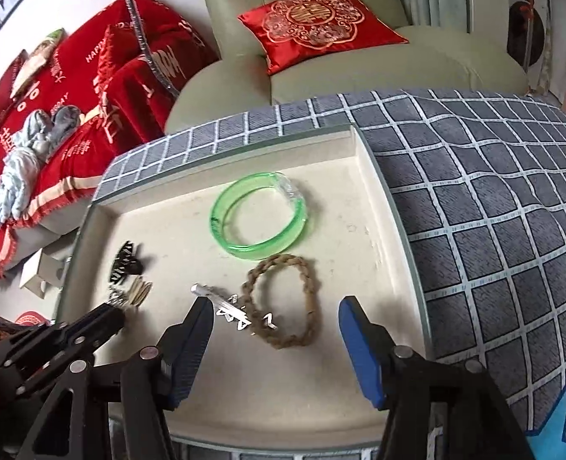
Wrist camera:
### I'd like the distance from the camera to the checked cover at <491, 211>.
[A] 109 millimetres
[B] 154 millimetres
[B]

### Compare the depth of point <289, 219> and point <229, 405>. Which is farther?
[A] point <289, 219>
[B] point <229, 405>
[A]

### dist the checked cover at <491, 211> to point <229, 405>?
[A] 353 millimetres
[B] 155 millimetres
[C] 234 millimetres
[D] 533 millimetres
[C]

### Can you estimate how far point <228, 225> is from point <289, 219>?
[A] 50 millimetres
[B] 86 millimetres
[A]

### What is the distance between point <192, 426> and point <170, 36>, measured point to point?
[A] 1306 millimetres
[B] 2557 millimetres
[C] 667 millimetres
[A]

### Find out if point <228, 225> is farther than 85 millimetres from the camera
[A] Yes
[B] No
[A]

